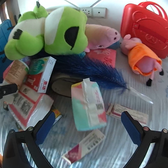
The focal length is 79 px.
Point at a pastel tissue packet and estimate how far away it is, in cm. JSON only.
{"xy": [88, 104], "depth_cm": 10.3}
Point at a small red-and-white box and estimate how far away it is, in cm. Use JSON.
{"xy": [84, 146], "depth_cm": 13.5}
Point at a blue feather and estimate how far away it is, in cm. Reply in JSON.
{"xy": [93, 72], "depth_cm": 15.0}
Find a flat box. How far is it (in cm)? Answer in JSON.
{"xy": [137, 114], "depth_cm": 15.5}
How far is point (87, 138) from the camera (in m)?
0.149
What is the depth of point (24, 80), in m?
0.155
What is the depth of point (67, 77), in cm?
14.8
